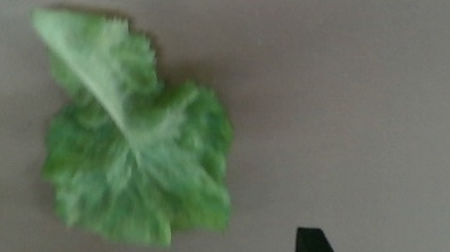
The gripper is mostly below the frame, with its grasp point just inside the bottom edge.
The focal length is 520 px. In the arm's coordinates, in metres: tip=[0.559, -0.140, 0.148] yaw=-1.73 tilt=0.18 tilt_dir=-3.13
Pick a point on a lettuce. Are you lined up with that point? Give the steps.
Lettuce: pixel (139, 144)
Where the gripper would land: (152, 89)
Offset right in the image: about -0.009 m
Offset up in the image: about -0.034 m
Image right, in the arm's axes = (cos(yaw), sin(yaw)) = (cos(-1.73), sin(-1.73)) = (-0.159, -0.987)
Image up, in the arm's axes = (-sin(yaw), cos(yaw)) = (0.987, -0.159)
Move = offset right * image right + offset up * image up = -0.009 * (-0.159, -0.987) + (-0.034) * (0.987, -0.159) = (-0.032, 0.014) m
Goal = tip + move = (0.559, -0.140) + (-0.032, 0.014) = (0.527, -0.126) m
Distance to move = sqrt((-0.032)^2 + 0.014^2) = 0.035 m
Lined up (within 0.02 m)? 0.035 >= 0.02, so no
